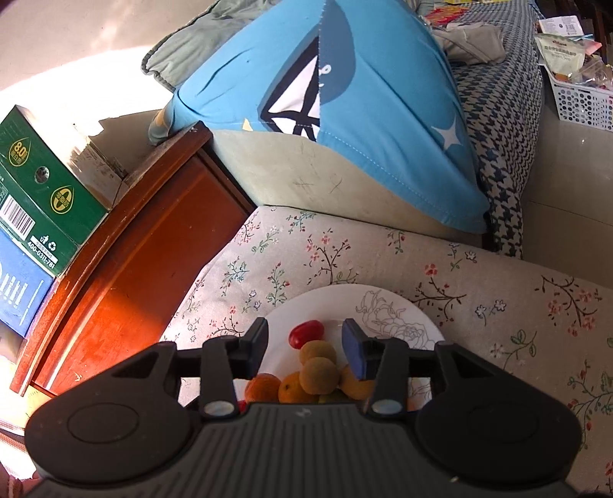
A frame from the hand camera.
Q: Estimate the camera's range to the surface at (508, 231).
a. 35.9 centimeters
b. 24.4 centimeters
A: b
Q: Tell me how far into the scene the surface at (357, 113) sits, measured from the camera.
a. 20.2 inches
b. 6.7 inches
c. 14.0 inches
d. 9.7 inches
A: b
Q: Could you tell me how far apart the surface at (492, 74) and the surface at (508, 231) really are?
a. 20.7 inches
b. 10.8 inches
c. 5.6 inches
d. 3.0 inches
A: b
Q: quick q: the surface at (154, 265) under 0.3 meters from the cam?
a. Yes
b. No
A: b
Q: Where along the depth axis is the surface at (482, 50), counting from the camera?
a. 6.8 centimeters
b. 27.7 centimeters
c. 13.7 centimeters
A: b
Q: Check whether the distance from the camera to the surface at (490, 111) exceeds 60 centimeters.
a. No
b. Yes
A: a
